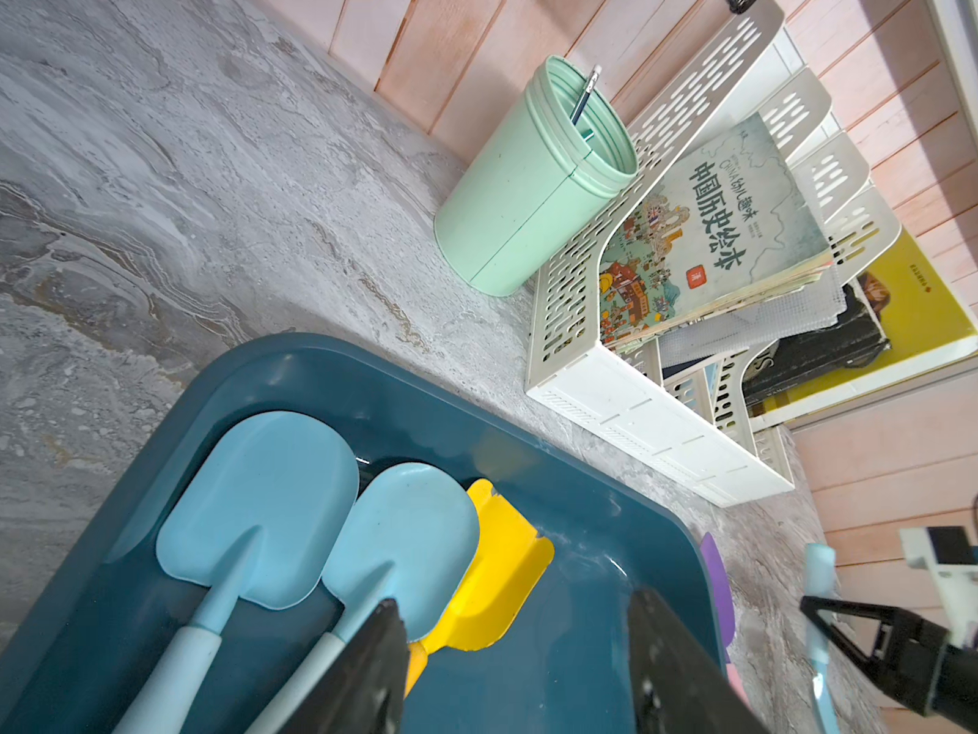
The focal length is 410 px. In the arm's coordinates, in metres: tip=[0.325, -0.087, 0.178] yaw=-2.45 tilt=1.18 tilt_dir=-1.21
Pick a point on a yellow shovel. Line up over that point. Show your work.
Yellow shovel: at (513, 556)
Where the gripper would land: (319, 640)
Gap right in the image ≈ 0.112 m
Gap up in the image ≈ 0.049 m
Image right, in the arm's axes = (cos(yaw), sin(yaw)) = (cos(-2.45), sin(-2.45)) = (-0.770, -0.638)
Image up, in the arm's axes = (-sin(yaw), cos(yaw)) = (0.638, -0.770)
Move = gap right · image right + gap up · image up = 0.112 · (-0.770, -0.638) + 0.049 · (0.638, -0.770) = (-0.055, -0.109) m
New position = tip + move = (0.325, -0.087) + (-0.055, -0.109) = (0.270, -0.196) m
Length of the move = √((-0.055)² + (-0.109)²) = 0.122 m
Lined up to begin with (within 0.02 m)? 0.122 ≥ 0.02, so no
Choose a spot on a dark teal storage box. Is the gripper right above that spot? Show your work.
Dark teal storage box: at (550, 679)
Where the gripper would land: (319, 640)
Gap right in the image ≈ 0.153 m
Gap up in the image ≈ -0.015 m
Image right, in the arm's axes = (cos(yaw), sin(yaw)) = (cos(-2.45), sin(-2.45)) = (-0.770, -0.638)
Image up, in the arm's axes = (-sin(yaw), cos(yaw)) = (0.638, -0.770)
Move = gap right · image right + gap up · image up = 0.153 · (-0.770, -0.638) + (-0.015) · (0.638, -0.770) = (-0.127, -0.086) m
New position = tip + move = (0.325, -0.087) + (-0.127, -0.086) = (0.198, -0.173) m
Length of the move = √((-0.127)² + (-0.086)²) = 0.153 m
Lined up (within 0.02 m)? 0.153 ≥ 0.02, so no
